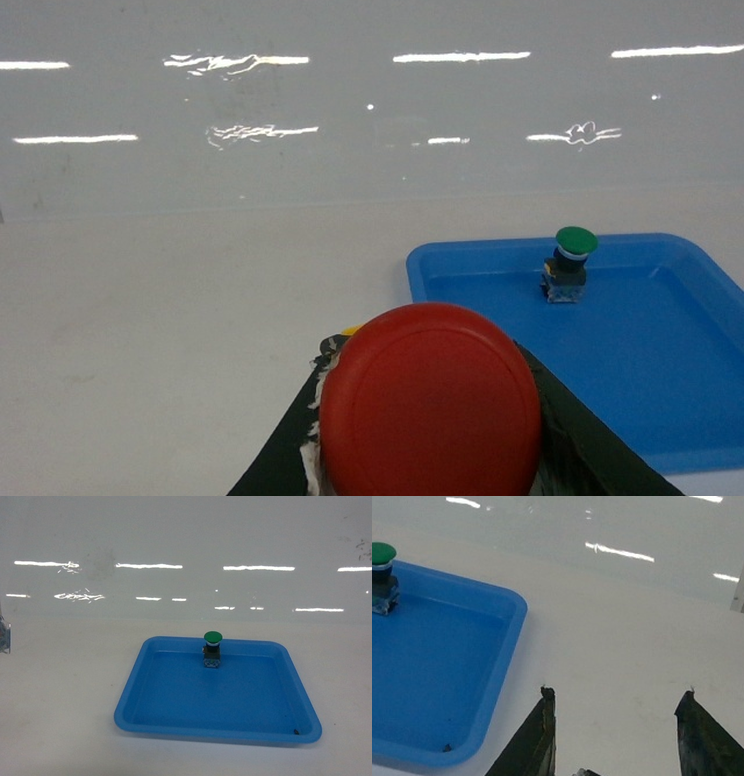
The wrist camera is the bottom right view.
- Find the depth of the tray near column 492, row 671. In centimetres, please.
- 43 centimetres
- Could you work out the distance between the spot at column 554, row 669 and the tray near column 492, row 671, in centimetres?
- 9 centimetres
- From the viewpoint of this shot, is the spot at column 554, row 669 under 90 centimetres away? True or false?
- True
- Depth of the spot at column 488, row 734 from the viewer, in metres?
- 0.41 metres
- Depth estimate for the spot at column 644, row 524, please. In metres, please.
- 0.68 metres
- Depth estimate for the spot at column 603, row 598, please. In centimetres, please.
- 64 centimetres
